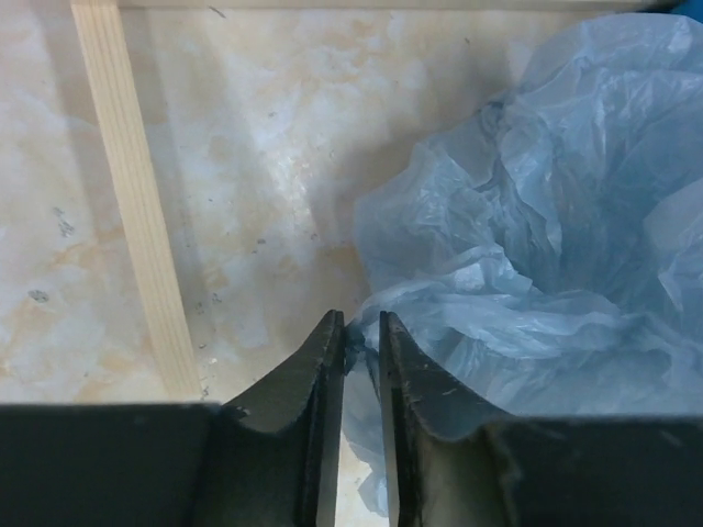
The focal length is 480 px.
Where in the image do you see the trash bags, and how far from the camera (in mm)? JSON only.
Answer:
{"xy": [591, 221], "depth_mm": 175}

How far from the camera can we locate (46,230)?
157 millimetres

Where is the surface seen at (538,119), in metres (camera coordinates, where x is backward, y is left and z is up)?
(-0.170, -0.068, 0.053)

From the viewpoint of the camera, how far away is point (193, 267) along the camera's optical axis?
0.589 ft

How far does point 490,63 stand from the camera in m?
0.23

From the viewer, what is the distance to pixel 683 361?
0.440 feet

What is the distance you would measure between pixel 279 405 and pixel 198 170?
0.395 ft

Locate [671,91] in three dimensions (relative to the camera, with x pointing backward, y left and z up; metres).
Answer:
(-0.166, -0.115, 0.062)

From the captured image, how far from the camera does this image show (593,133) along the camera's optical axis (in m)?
0.17

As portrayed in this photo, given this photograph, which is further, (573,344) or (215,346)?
(215,346)

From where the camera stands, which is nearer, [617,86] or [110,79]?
[110,79]

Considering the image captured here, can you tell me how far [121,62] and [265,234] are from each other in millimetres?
77

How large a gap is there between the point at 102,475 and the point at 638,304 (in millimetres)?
170

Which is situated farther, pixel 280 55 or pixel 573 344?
pixel 280 55

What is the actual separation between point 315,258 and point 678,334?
132 millimetres

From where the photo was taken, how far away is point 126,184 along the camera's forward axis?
145 mm

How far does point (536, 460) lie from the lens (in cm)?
3.1

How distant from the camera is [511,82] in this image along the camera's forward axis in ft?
0.76
